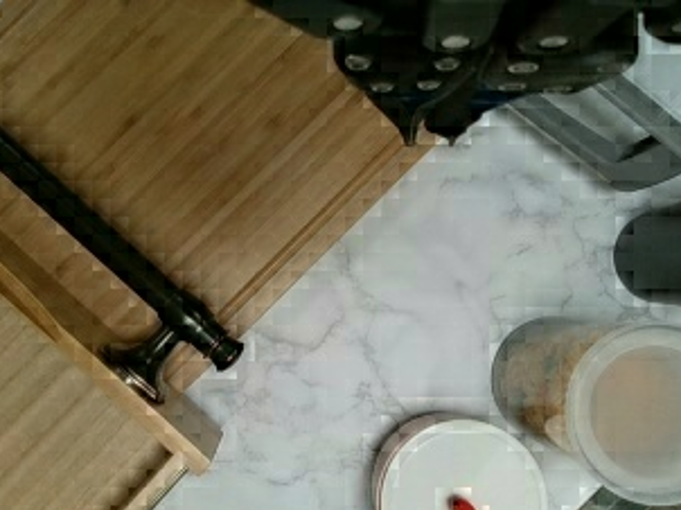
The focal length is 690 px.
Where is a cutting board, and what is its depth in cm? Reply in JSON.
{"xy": [188, 145], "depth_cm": 52.1}
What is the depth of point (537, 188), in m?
0.544
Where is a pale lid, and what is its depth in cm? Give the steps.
Location: (646, 407)
Opposite edges: (658, 323), (658, 504)
Size in the image = 504 - 323 = 181 px
Real size ≈ 9.7 cm
Distance = focal length · real size / size in the image = 690 · 9.7 / 181 = 37.0 cm
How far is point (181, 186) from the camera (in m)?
0.520
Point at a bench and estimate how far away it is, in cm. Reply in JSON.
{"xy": [391, 305], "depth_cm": 53.9}
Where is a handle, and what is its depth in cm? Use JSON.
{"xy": [46, 204], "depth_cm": 45.2}
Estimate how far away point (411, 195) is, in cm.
54.0
